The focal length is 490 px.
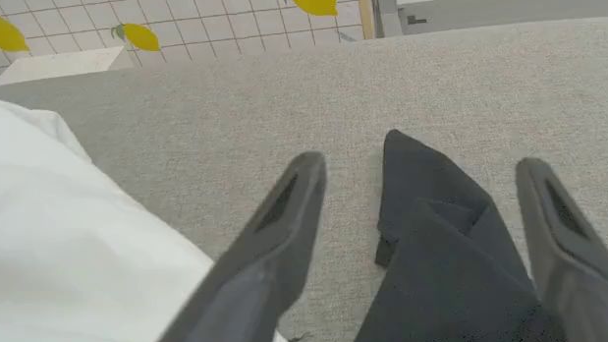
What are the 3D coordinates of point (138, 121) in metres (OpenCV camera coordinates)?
(-0.114, -0.036, 0.368)

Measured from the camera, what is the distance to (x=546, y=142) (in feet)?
0.878

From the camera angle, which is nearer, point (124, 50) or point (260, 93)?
point (260, 93)

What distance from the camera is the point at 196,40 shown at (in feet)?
3.174

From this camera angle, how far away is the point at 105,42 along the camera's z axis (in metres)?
0.992

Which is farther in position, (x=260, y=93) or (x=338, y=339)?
(x=260, y=93)

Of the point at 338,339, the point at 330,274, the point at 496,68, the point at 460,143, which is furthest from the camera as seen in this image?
the point at 496,68

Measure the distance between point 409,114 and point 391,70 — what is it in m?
0.062

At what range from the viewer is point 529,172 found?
0.321ft

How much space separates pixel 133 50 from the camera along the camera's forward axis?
0.998 m

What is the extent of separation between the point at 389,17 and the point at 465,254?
947mm

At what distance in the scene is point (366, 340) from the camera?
0.200 metres

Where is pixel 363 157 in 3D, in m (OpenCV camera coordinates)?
(0.036, -0.008, 0.285)

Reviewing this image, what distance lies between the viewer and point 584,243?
0.078 metres

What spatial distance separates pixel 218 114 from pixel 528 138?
0.687ft

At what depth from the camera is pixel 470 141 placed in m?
0.279

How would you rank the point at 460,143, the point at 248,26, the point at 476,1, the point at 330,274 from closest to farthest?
the point at 330,274
the point at 460,143
the point at 248,26
the point at 476,1

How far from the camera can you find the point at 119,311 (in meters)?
0.225

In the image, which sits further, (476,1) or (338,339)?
(476,1)

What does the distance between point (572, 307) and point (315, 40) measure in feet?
2.958

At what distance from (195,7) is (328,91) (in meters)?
0.655

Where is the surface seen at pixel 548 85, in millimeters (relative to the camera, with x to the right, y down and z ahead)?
(170, -59, 310)

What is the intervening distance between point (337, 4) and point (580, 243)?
863mm
